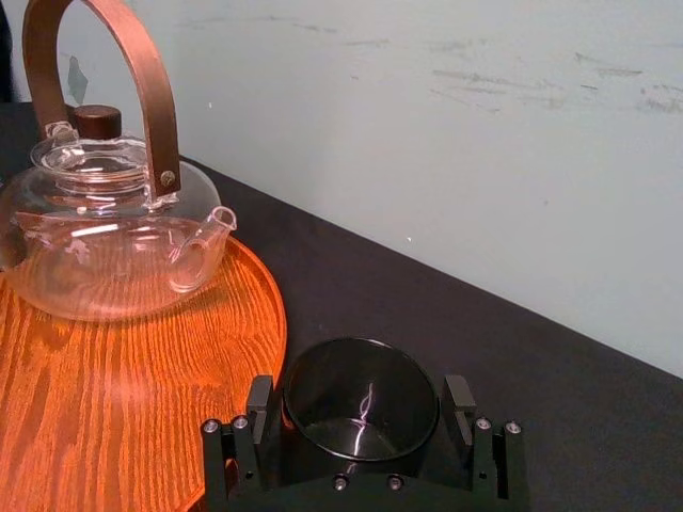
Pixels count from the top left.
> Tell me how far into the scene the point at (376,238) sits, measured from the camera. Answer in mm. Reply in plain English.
Close to 429 mm.
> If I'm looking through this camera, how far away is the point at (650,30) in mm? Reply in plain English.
Its depth is about 249 mm.
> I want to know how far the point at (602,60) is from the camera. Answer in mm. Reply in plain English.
Its depth is about 267 mm.
